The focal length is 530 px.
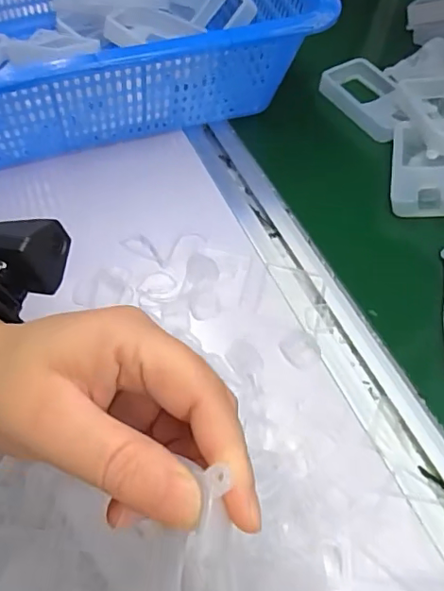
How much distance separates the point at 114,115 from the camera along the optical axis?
411mm

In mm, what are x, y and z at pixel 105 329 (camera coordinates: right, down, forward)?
(-42, 11, 186)

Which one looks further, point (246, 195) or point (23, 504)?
point (246, 195)

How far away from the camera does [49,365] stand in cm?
18.0

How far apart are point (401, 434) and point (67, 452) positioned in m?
0.237

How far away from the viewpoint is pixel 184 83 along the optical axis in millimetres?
403

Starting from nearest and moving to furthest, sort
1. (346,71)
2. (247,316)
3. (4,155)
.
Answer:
1. (247,316)
2. (4,155)
3. (346,71)

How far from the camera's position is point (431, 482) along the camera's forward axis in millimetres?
337

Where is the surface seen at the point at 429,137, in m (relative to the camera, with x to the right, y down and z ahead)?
(0.163, -0.131, 0.436)

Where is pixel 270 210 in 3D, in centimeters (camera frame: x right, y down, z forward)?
(3.7, -7.4, 43.6)

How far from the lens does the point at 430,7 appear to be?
548 mm

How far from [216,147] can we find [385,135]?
150 mm

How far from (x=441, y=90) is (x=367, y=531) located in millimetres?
371

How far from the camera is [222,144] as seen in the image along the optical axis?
1.551 ft

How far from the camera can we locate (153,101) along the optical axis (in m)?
0.410

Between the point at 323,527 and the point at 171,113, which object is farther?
the point at 171,113

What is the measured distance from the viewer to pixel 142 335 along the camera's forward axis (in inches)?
7.27

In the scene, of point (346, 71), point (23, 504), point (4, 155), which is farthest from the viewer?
point (346, 71)

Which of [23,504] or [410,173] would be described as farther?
[410,173]

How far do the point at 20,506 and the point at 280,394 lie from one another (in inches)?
6.43

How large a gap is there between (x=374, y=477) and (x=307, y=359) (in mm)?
74

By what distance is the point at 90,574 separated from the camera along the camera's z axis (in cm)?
27.7

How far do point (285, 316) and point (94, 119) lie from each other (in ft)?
0.707
